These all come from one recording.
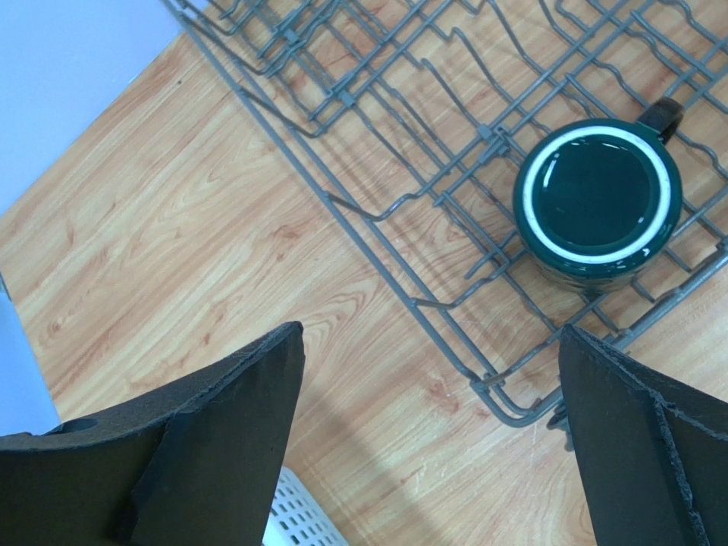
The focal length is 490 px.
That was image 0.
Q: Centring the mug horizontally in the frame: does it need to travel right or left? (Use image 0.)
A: left
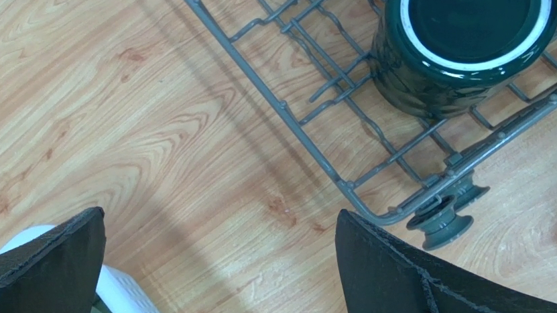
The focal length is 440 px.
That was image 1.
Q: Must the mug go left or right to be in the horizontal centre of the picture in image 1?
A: left
